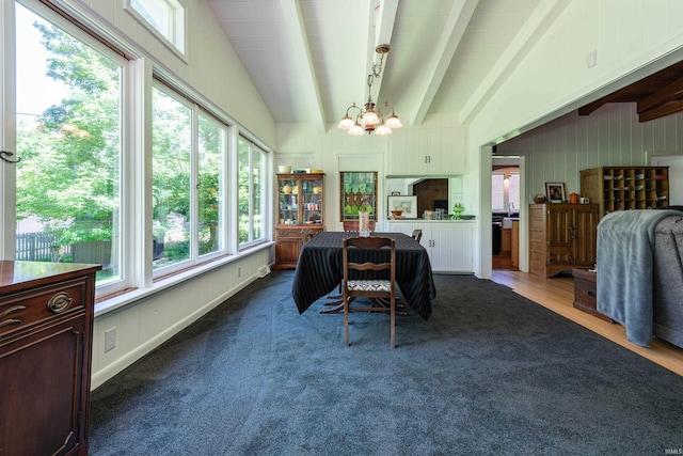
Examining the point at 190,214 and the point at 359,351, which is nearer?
the point at 359,351

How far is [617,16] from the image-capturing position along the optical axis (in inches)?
86.4

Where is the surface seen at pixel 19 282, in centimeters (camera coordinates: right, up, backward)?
(-98, -17, -88)

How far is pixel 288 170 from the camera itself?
5.41 metres

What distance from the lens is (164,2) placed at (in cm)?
254

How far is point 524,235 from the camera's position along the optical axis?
5.25 meters

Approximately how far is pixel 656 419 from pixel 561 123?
5.09m

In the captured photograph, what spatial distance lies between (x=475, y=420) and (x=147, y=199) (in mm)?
2601

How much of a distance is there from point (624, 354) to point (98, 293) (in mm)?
3777

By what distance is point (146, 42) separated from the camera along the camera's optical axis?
2160 mm

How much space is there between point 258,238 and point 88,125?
3510 millimetres

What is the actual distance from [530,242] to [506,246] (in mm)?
1861

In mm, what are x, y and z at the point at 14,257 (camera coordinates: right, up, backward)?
(-1640, -150, -1458)

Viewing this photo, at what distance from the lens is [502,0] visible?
9.29ft

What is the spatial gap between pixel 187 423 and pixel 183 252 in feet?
6.10

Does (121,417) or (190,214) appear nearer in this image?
(121,417)

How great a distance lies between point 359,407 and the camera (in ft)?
5.23

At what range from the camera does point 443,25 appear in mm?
3172

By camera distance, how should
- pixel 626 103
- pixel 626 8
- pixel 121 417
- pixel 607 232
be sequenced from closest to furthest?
pixel 121 417, pixel 626 8, pixel 607 232, pixel 626 103

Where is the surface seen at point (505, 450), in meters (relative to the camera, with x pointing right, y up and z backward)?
(0.74, -1.00, -1.32)

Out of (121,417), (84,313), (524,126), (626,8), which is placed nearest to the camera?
(84,313)

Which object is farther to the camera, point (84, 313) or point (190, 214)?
point (190, 214)

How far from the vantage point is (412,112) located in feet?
16.5
